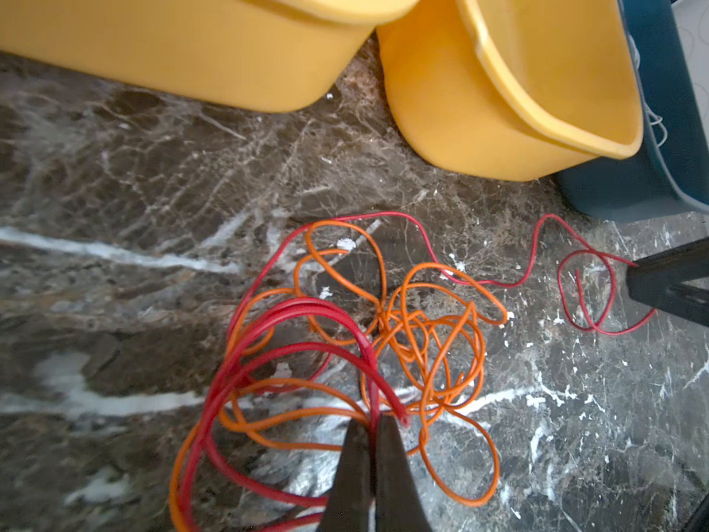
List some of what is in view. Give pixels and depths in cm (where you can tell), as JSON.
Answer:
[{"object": "orange knot", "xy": [427, 341], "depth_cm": 14.0}, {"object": "thick red strand", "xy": [298, 313]}]

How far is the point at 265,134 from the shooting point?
12.8 centimetres

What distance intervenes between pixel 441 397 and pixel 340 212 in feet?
0.307

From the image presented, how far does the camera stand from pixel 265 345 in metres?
0.114

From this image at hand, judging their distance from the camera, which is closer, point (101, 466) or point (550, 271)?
point (101, 466)

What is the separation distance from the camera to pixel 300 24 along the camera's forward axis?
7.8 centimetres

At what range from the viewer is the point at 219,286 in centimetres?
11.0

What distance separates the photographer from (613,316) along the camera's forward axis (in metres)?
0.252

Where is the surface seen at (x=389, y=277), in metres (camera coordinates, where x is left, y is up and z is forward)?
(-0.017, -0.005, 0.146)

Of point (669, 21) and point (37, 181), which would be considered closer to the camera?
point (37, 181)

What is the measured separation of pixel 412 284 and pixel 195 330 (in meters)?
0.096

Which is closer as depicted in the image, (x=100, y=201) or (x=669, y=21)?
(x=100, y=201)

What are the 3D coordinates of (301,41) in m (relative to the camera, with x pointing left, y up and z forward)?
(0.015, 0.059, 0.085)

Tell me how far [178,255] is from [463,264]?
141mm

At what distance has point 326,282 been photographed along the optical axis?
0.130 m

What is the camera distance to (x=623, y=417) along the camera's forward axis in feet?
0.765

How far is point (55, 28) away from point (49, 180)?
0.127ft

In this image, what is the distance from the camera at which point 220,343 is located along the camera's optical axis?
0.352 ft
